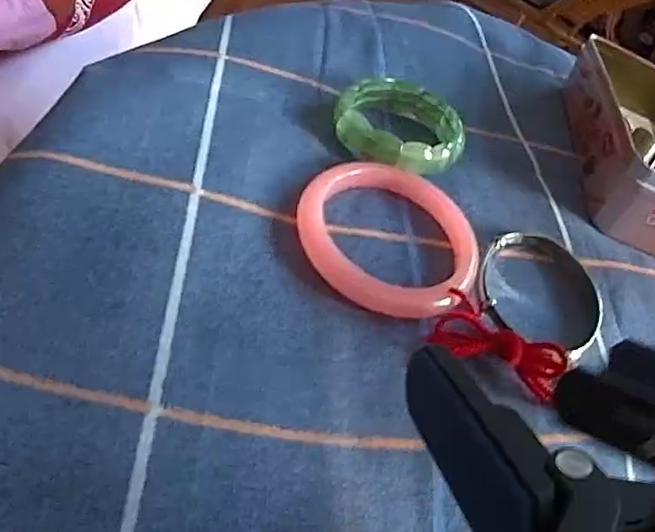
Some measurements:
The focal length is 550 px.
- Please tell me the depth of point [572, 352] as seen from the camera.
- Approximately 0.203 m.
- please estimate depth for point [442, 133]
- Roughly 0.263 m.
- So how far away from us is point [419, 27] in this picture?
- That's 0.335 m.
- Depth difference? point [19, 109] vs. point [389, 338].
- 0.221 m more distance.
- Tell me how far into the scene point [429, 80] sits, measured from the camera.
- About 0.306 m.
